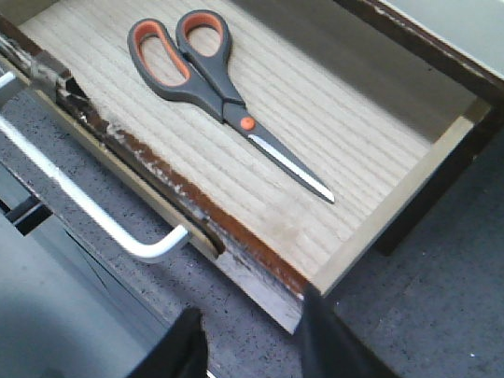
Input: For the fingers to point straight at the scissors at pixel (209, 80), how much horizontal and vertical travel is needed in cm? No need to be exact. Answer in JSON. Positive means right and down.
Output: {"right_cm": -3, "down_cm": -4}
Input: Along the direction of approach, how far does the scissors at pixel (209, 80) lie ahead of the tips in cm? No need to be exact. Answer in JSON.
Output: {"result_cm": 24}
